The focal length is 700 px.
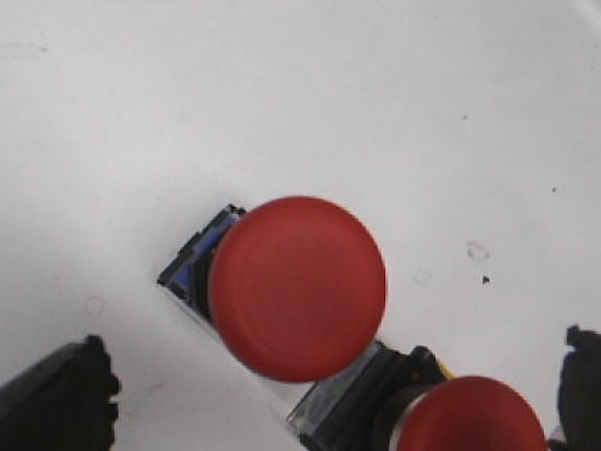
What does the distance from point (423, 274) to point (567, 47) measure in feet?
0.350

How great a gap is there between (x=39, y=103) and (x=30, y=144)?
0.012 metres

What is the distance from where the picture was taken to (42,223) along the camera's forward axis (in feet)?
0.661

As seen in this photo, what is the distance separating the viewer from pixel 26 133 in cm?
20.2

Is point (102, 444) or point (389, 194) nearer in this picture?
point (102, 444)

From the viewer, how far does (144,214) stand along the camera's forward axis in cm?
21.0

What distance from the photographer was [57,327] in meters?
0.200

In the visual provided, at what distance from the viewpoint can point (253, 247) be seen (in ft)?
0.469

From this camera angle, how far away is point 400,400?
172 mm

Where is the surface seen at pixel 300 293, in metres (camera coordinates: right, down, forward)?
(0.000, 0.014, 0.145)

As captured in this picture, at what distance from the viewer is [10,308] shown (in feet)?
0.647

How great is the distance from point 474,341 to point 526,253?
0.125ft

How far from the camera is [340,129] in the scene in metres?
0.231

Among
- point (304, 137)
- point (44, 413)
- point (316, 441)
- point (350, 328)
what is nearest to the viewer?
point (44, 413)

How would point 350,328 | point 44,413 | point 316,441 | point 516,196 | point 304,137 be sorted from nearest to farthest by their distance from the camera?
point 44,413
point 350,328
point 316,441
point 304,137
point 516,196

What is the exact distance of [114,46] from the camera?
212 mm

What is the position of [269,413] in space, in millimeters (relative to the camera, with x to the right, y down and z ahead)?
(-10, 58, 217)

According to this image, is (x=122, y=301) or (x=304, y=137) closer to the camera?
(x=122, y=301)

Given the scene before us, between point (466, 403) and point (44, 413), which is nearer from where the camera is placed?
point (44, 413)

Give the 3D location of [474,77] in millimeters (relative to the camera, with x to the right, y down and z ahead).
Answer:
(63, -53, 249)

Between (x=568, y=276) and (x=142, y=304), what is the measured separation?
15.3 cm

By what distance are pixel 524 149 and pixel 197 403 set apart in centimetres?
14.5

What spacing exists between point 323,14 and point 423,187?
2.64 inches
